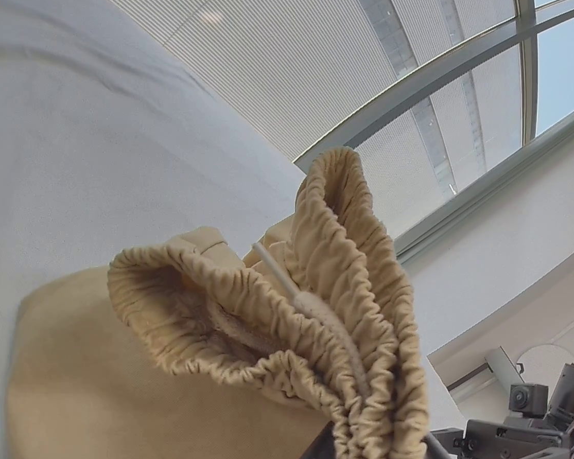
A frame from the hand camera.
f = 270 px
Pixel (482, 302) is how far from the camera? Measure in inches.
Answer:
58.8 in.
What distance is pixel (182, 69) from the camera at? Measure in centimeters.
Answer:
83.5 cm.
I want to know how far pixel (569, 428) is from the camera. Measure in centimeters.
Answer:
10.5 cm.
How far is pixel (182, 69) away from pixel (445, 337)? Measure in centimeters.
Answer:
208.5 cm.
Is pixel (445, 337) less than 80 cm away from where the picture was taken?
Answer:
Nope.
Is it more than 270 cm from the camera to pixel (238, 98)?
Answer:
Nope.
